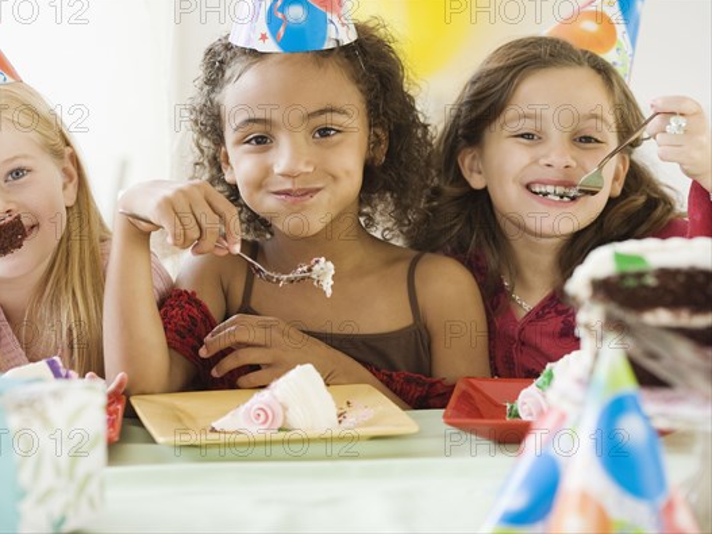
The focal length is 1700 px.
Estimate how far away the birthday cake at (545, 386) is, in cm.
117.4
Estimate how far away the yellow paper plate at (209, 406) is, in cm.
123.0
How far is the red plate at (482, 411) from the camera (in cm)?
126.5
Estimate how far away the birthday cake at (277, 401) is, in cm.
120.1
